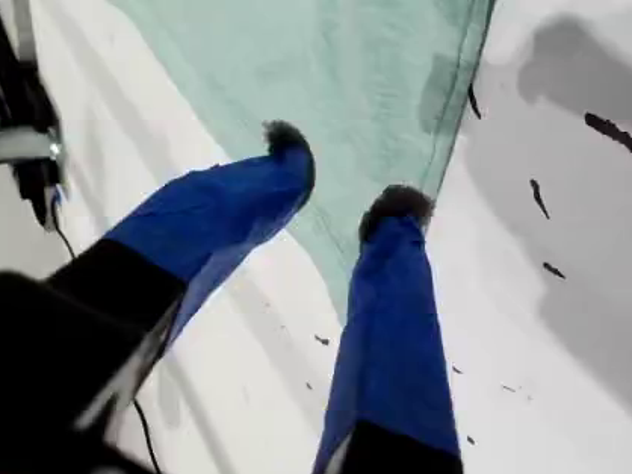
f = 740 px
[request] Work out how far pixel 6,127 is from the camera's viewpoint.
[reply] 26.0 inches
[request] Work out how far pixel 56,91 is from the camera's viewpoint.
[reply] 23.1 inches
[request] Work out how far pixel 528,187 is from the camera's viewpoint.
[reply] 6.9 inches
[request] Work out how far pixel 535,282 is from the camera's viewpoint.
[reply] 7.1 inches
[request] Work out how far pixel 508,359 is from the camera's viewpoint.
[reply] 7.6 inches
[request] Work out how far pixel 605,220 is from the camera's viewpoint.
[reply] 6.2 inches
